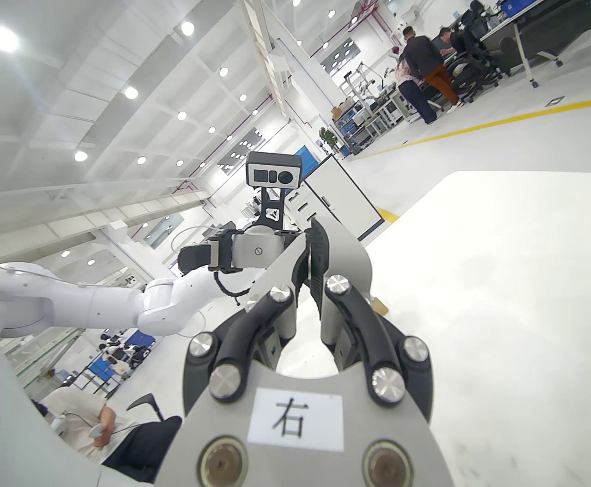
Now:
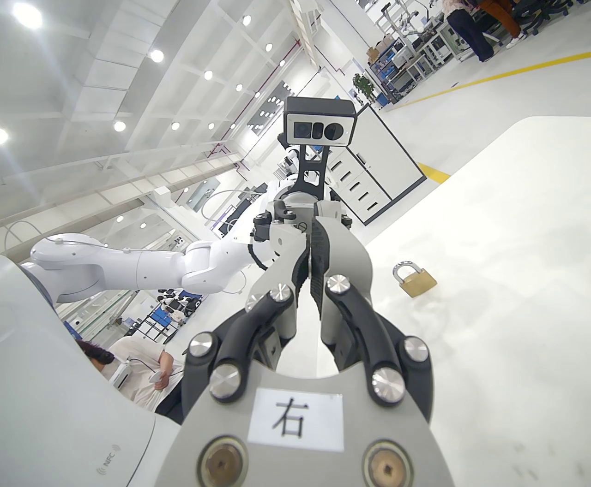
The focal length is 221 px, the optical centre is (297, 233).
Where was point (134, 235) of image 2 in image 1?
[79, 272]
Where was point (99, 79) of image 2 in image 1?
[67, 108]
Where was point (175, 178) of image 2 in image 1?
[135, 212]
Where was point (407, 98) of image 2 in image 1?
[365, 151]
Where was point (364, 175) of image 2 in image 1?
[329, 216]
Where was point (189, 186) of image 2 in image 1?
[148, 221]
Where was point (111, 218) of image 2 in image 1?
[55, 253]
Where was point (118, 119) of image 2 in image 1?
[80, 149]
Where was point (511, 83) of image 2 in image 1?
[450, 142]
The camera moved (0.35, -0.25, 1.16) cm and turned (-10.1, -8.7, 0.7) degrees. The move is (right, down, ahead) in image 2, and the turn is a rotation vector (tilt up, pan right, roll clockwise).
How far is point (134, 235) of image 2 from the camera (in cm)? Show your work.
Match in image 1: (79, 272)
Lens distortion: too large to triangulate
Depth ≈ 547.4 cm
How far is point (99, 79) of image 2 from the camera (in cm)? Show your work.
Match in image 1: (67, 108)
Lens distortion: too large to triangulate
Depth ≈ 268.9 cm
